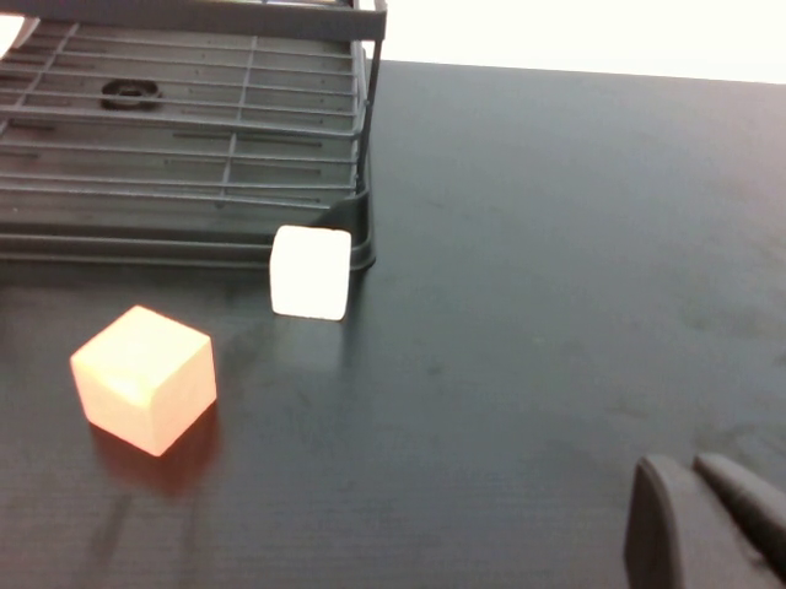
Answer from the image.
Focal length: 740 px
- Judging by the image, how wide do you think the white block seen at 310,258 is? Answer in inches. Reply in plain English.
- The span of the white block seen at 310,258 from edge to edge is 1.4 inches.
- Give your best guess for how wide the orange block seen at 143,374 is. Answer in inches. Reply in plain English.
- Side to side, the width of the orange block seen at 143,374 is about 2.1 inches.
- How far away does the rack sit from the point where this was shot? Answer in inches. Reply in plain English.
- The z-distance from the camera to the rack is 18.0 inches.
